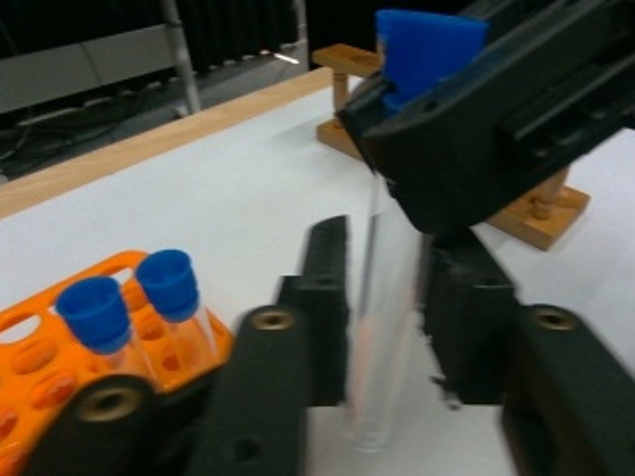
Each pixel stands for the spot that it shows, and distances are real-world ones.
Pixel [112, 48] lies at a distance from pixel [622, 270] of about 174.1 cm.
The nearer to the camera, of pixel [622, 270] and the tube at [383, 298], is the tube at [383, 298].
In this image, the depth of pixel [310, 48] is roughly 150.6 cm.
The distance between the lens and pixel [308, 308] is 7.9 cm.
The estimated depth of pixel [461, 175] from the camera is 6.8 cm.
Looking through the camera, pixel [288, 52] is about 256.6 cm away.
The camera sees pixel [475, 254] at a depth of 7.9 cm.
